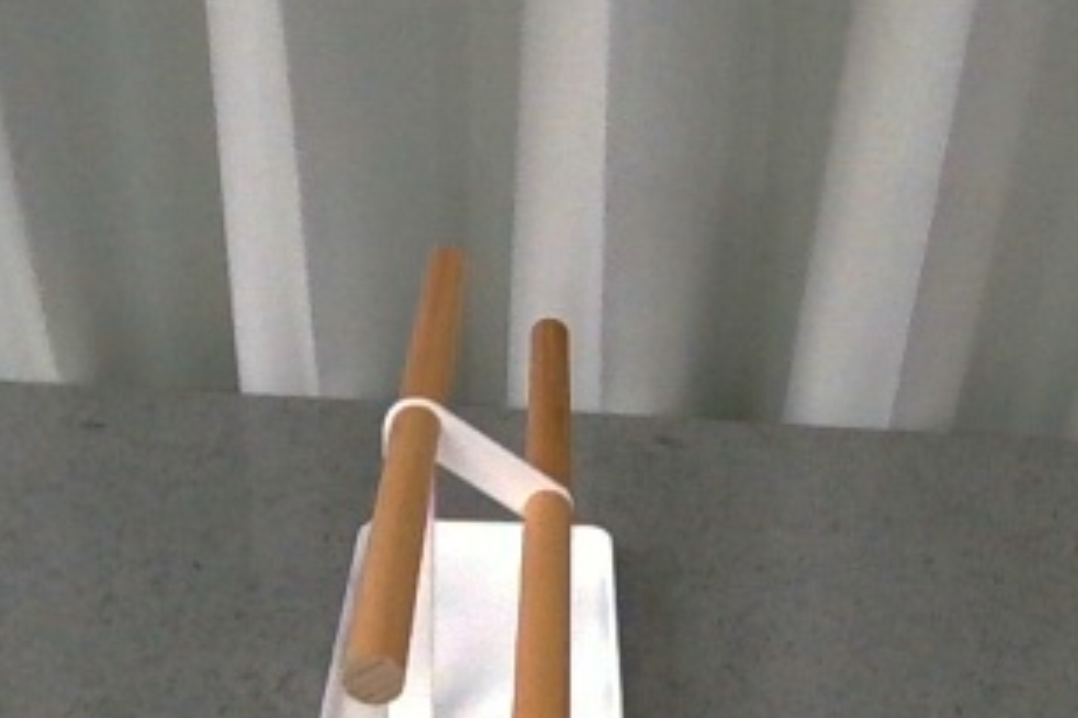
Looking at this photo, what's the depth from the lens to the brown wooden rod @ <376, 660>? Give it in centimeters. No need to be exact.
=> about 32 cm
